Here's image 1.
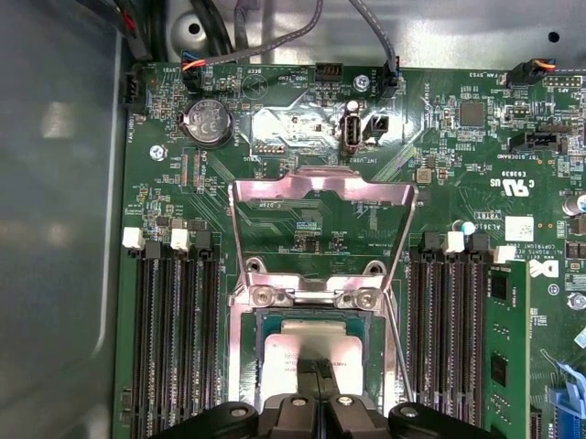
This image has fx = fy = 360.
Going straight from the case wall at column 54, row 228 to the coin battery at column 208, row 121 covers 0.077 m.
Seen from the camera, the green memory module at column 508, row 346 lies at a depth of 0.143 m.
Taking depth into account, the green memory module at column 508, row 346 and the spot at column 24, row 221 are 0.180 m apart.
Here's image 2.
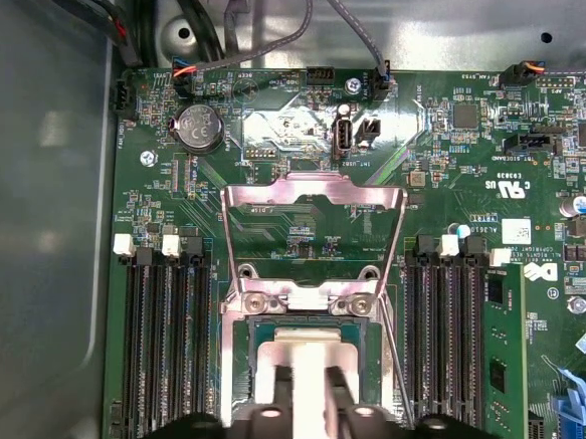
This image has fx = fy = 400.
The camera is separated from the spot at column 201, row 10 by 0.202 m.
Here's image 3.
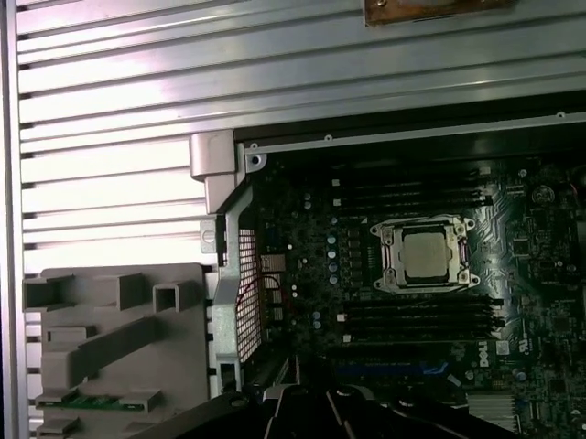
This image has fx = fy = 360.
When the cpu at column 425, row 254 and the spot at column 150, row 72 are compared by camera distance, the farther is the spot at column 150, row 72.
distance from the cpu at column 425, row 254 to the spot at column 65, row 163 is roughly 0.443 m
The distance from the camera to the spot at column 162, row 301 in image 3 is 0.384 m.
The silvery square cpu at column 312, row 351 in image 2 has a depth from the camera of 0.169 m.
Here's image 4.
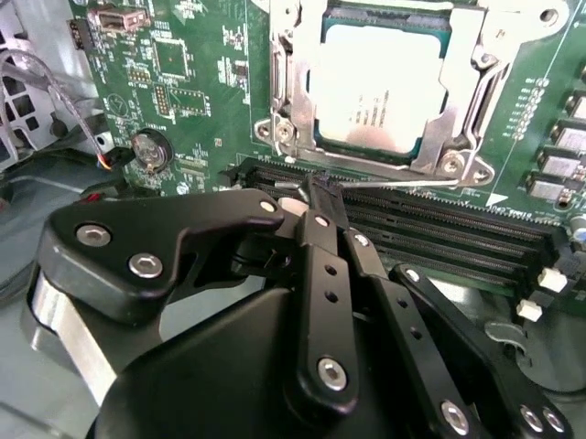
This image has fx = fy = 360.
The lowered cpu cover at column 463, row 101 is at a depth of 0.122 m.
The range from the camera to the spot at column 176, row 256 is 0.077 m.
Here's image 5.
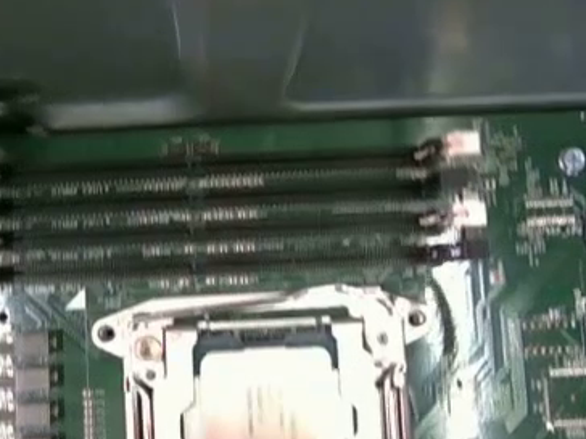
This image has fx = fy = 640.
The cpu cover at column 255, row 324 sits 0.188 m from the camera.
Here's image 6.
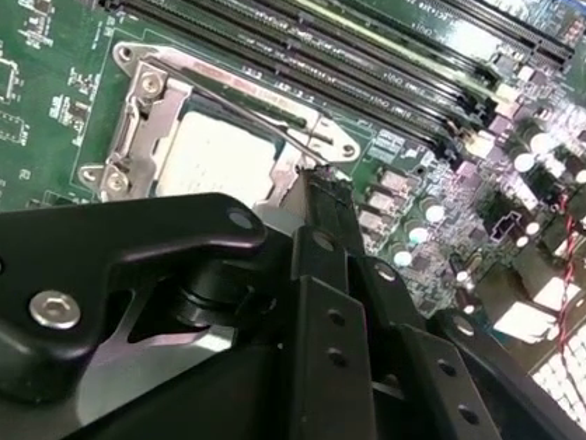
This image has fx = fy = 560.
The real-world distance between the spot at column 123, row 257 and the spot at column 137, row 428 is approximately 0.031 m.
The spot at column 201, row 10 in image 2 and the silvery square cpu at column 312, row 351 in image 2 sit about 0.176 m from each other.
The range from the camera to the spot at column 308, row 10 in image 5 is 0.136 m.
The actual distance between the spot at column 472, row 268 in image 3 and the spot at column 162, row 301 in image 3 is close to 0.318 m.
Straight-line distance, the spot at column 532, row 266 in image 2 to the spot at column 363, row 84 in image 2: 0.113 m.
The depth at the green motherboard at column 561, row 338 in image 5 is 0.204 m.
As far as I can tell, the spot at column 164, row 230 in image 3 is 0.429 m from the camera.
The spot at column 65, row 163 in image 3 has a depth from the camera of 0.455 m.
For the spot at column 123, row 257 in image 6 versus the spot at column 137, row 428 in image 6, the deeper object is the spot at column 123, row 257 in image 6.
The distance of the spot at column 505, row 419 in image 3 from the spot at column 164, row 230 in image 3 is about 0.404 m.
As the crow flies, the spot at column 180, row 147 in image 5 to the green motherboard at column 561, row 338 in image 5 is 0.130 m.
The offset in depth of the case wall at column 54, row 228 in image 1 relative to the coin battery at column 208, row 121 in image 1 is -0.037 m.
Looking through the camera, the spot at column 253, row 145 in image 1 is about 0.170 m away.
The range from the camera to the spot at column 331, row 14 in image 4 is 0.120 m.
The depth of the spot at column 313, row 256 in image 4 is 0.097 m.
